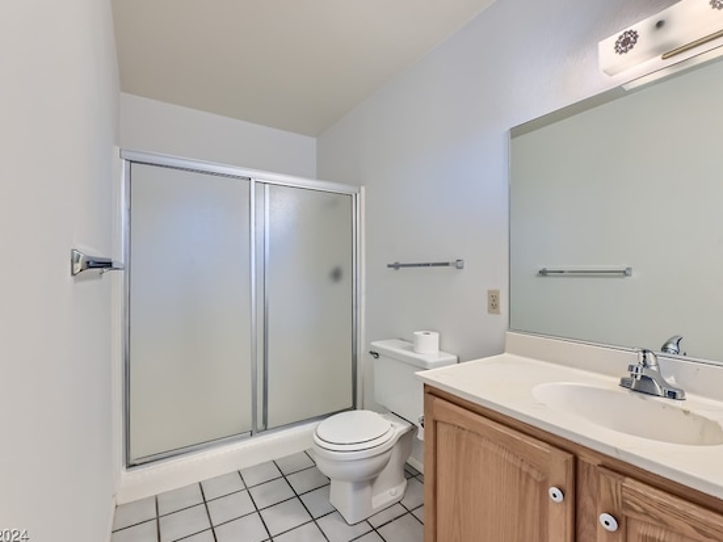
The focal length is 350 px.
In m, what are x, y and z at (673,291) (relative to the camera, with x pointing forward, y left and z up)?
(1.07, -0.99, -0.07)

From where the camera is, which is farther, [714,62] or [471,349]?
[471,349]

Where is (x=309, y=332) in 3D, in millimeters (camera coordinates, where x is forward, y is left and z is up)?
(2431, 356, -426)

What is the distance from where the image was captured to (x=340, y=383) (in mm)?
2534

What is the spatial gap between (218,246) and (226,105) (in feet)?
3.86

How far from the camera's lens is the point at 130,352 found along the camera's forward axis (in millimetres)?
1873

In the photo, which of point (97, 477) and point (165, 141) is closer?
point (97, 477)

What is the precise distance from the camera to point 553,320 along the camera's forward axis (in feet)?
4.53

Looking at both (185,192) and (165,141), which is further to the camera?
(165,141)

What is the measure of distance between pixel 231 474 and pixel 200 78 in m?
2.41

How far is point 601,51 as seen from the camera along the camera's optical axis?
1160 millimetres

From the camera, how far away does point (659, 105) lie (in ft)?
3.61

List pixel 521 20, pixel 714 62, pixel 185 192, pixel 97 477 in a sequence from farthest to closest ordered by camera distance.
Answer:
pixel 185 192 → pixel 521 20 → pixel 97 477 → pixel 714 62

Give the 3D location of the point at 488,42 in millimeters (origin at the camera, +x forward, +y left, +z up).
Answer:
(1611, -597, 1064)

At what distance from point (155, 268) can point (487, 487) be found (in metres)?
1.88

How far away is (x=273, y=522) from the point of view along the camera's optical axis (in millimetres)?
1615

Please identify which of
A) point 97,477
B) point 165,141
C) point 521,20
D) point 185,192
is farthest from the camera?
point 165,141

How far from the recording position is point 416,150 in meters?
2.03

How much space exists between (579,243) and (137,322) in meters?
2.14

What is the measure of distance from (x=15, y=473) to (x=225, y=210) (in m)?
1.84

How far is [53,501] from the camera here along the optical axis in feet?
2.11

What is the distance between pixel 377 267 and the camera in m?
2.42

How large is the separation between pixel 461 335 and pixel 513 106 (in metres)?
1.08
